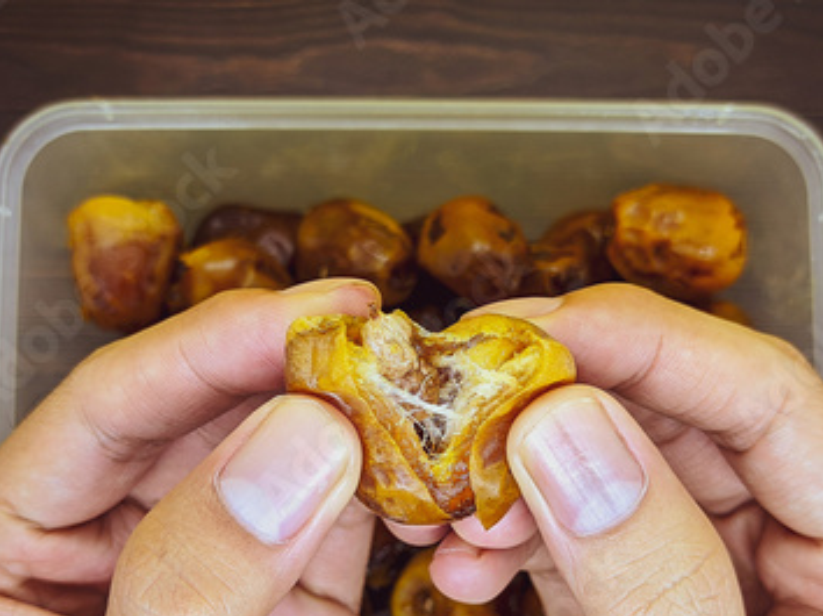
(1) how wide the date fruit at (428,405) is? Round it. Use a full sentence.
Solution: The width of the date fruit at (428,405) is 3 centimeters.
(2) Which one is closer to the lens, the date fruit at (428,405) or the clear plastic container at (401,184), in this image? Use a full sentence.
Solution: The date fruit at (428,405) and the clear plastic container at (401,184) differ in depth, and the closer of them is the date fruit.
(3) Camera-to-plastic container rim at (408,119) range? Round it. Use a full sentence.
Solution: Along the camera's viewing axis, the plastic container rim at (408,119) is 29 centimeters out.
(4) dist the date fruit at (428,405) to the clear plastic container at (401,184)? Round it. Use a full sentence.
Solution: As the crow flies, the date fruit at (428,405) to the clear plastic container at (401,184) is 10 centimeters.
